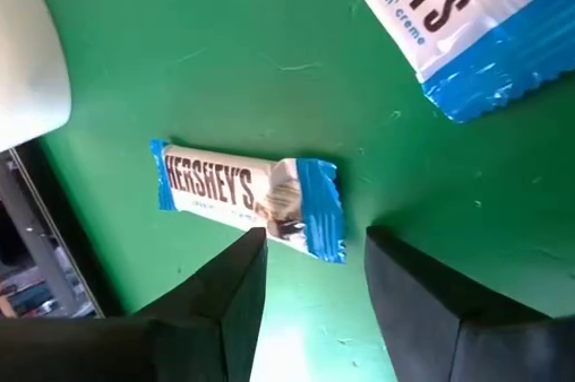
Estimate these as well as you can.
Depth aside, aligning with the bar near (249, 193) needs a move of 0.023 metres left and 0.011 metres up.
For the fingertips to be even with the bar near (249, 193), the arm must advance 0.014 metres.
